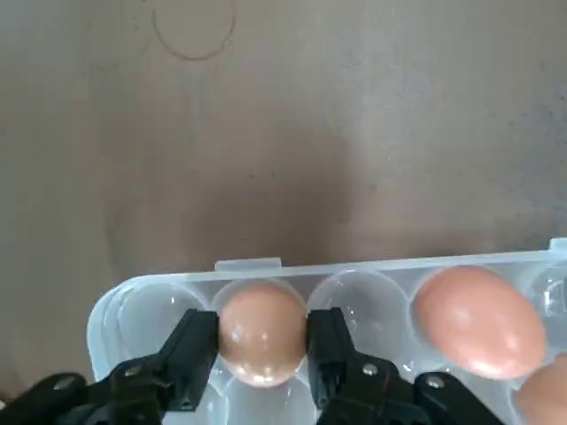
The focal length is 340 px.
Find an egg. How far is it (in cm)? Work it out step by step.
Location: (469, 310)
Opposite edges: (450, 359), (514, 288)
Size in pixels = √((514 − 450)² + (359 − 288)²) = 96 px
Physical size ≈ 3.9 cm
Distance from the camera = focal length × physical size ÷ size in pixels = 340 × 3.9 ÷ 96 = 13.8 cm
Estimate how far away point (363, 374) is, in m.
0.093
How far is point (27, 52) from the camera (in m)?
0.179
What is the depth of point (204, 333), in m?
0.117
